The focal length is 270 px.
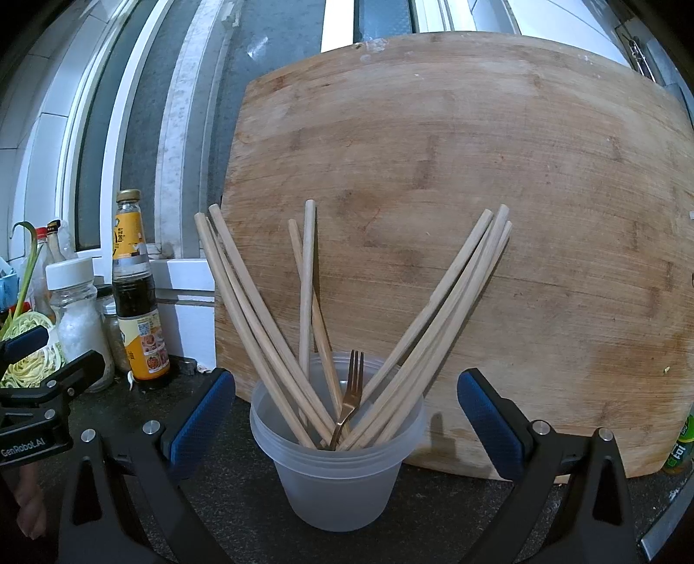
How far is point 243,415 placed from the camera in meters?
0.246

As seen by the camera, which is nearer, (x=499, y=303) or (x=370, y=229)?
(x=499, y=303)

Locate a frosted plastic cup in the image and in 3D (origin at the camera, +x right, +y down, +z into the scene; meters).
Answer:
(336, 477), at (-0.004, 0.081, 0.096)

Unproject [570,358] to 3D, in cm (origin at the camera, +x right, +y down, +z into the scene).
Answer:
(15.1, 4.4, 12.8)

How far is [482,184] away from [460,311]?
0.291ft

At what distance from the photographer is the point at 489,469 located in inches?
6.14

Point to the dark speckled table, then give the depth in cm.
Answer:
(433, 511), 13.9 cm

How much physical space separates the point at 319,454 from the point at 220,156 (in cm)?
41.9

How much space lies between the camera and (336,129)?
19.5 cm

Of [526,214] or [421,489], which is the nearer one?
[526,214]

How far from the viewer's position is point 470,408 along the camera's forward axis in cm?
8.7

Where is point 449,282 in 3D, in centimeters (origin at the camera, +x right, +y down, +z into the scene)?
(6.2, -0.6, 15.2)

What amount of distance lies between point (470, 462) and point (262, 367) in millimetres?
174

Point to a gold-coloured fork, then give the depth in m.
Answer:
(349, 398), 0.160 m

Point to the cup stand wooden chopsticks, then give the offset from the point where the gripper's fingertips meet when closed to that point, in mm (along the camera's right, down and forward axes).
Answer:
[260,329], offset (-52, -15, 21)

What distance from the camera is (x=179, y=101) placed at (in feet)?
0.845

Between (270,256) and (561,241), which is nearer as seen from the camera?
(561,241)

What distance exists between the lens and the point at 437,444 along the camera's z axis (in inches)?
6.87

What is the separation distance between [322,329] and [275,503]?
5.63 inches

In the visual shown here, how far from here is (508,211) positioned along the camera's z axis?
132mm

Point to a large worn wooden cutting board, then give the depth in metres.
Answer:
[551, 217], 0.131 metres

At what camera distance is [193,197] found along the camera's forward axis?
1.068 feet
